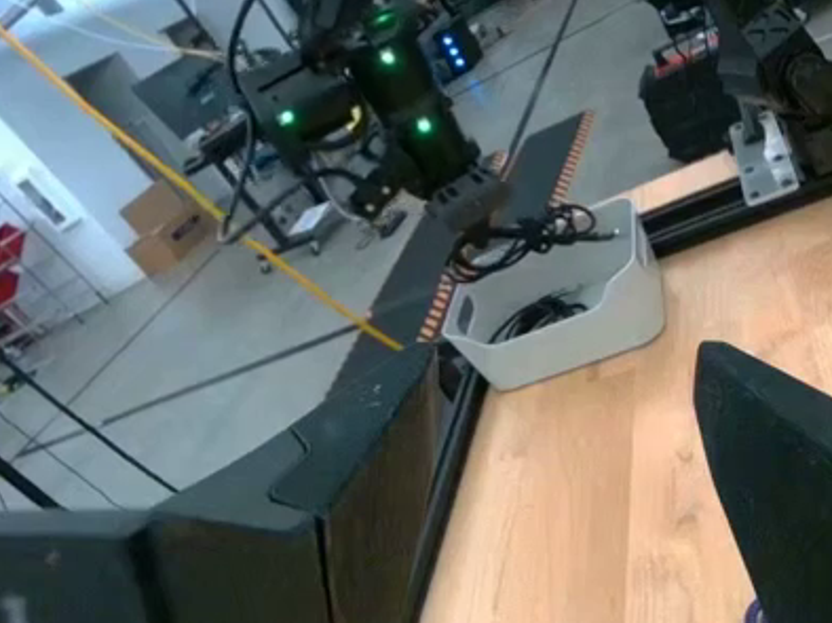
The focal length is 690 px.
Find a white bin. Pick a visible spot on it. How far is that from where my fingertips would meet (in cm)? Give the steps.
Where the fingertips would meet: pixel (569, 384), depth ≈ 11.0 cm
White bin: pixel (592, 265), depth ≈ 69.5 cm
Forward = object depth − fingertip depth = 69.5 − 11.0 = 58.5 cm
Right of the fingertips ≈ 7.8 cm
Down from the fingertips ≈ -1.8 cm
Total distance = √(forward² + right² + down²) = √(58.5² + 7.8² + (-1.8)²) = 59.0 cm
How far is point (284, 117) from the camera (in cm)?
48.1
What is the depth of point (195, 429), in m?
3.14
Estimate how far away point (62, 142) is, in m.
5.41
